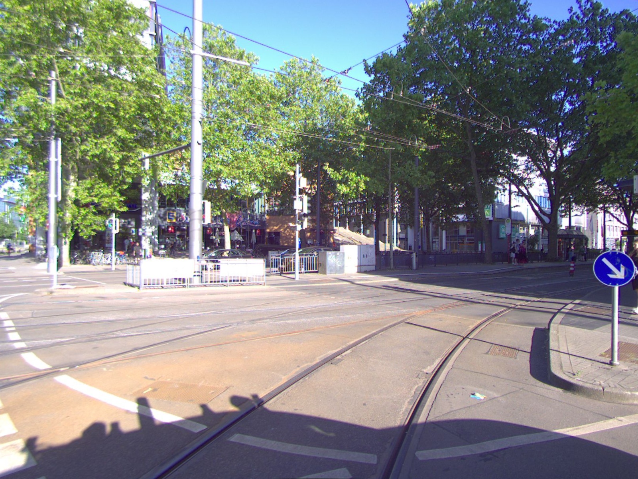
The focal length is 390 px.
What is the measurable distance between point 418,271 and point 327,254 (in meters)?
4.55

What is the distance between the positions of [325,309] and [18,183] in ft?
87.9

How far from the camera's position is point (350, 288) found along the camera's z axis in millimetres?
12970

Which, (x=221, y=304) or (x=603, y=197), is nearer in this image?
(x=221, y=304)

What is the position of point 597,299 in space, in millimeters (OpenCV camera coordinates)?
(7195, 1502, 10114)

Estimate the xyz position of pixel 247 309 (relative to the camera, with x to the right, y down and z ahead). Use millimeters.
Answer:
(-1600, 1496, 8782)

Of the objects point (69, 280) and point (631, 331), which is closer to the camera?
point (631, 331)

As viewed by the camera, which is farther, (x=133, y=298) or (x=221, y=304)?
(x=133, y=298)

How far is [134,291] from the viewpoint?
1176 cm

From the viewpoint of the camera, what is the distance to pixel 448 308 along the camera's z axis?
8968mm

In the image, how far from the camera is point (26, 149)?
26.1 metres

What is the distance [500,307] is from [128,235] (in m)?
50.4

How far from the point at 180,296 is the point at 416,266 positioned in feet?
48.6

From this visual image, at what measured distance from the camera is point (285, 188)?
123 feet

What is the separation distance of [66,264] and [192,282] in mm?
16083

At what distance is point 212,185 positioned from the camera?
35990 mm

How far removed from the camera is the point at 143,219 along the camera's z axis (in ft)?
138

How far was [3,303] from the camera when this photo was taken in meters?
9.45

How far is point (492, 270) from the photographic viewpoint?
21706 mm

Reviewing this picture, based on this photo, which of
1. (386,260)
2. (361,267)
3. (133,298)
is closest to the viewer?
(133,298)

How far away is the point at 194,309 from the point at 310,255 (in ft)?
37.6

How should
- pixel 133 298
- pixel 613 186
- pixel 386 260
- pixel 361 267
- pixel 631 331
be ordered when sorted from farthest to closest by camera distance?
pixel 613 186
pixel 386 260
pixel 361 267
pixel 133 298
pixel 631 331

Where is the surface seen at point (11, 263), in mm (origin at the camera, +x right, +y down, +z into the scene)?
(-20306, 1545, 25948)
